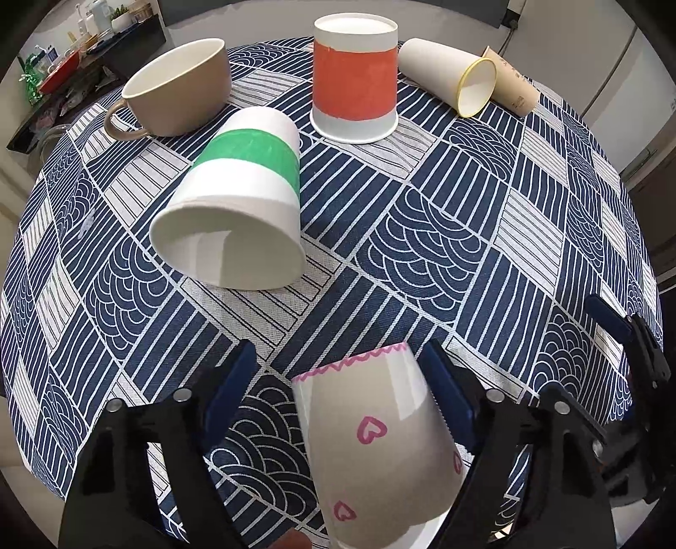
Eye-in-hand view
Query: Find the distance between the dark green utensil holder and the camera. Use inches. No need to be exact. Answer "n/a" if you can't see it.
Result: n/a
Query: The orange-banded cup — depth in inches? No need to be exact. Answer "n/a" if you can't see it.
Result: 5
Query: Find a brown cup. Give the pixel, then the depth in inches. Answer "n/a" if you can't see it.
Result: 513,89, 8 inches
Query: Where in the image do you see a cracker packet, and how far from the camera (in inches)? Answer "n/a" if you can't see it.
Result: n/a
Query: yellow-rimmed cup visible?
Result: yes
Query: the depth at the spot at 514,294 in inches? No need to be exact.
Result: 6
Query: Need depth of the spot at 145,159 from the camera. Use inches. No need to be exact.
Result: 7
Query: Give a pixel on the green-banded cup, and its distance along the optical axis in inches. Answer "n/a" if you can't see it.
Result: 241,203, 3 inches
